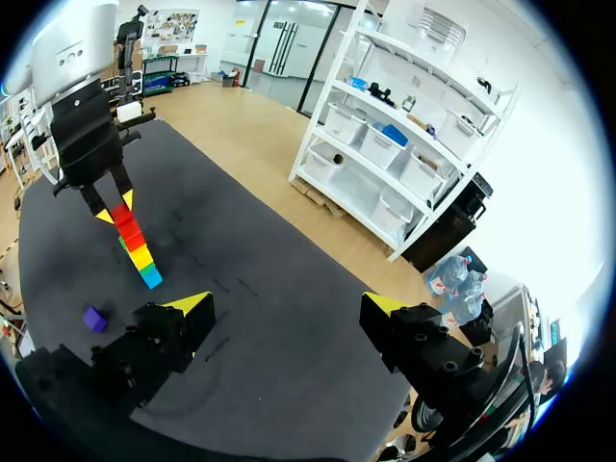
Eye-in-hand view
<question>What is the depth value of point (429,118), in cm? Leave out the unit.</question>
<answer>116.8</answer>
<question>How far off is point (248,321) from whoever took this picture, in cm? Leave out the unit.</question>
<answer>30.3</answer>
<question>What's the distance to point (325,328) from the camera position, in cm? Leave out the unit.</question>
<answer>33.4</answer>
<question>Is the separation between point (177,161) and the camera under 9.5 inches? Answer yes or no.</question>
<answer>no</answer>
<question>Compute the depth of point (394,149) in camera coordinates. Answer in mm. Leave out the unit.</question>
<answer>1121</answer>
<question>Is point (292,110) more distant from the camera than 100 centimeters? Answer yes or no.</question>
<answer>yes</answer>
